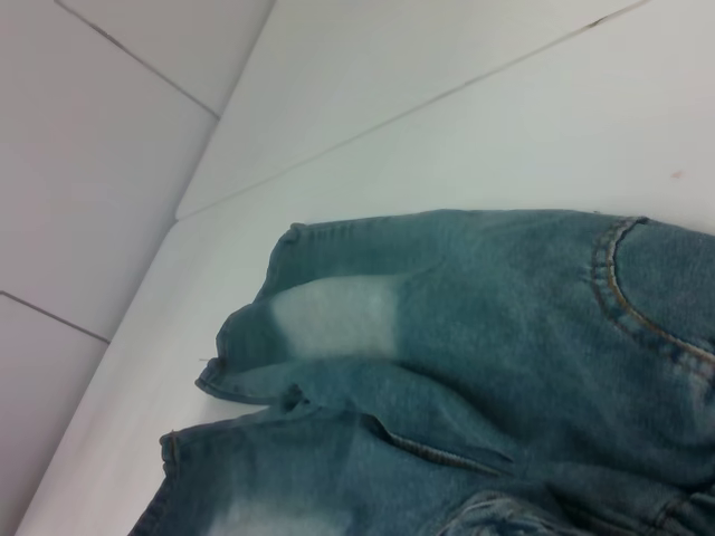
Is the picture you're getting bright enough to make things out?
Yes, the scene is lit well enough to make things out, though fine detail looks a little soft.

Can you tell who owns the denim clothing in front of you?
No, I can't tell who owns it from this photo.

I want to know how far the point seen at (503,324) is from the tiled wall seen at (91,168). Round it.
Approx. 0.75 metres

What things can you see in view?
Blue denim clothing, a pale surface, white tiles

